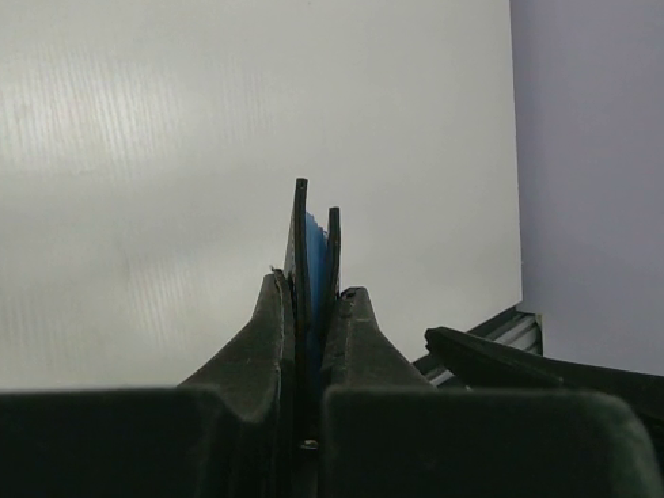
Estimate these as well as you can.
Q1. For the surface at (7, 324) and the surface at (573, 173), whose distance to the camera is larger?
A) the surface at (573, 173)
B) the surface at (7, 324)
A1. A) the surface at (573, 173)

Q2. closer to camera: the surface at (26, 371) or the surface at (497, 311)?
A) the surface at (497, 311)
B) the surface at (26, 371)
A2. B) the surface at (26, 371)

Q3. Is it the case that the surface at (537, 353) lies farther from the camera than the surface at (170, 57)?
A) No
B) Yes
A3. B) Yes

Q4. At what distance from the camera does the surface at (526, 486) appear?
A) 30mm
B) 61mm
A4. A) 30mm

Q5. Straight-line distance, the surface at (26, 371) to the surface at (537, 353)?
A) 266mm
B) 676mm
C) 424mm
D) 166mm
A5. B) 676mm

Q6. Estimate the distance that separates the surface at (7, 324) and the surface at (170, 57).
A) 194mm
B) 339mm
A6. A) 194mm

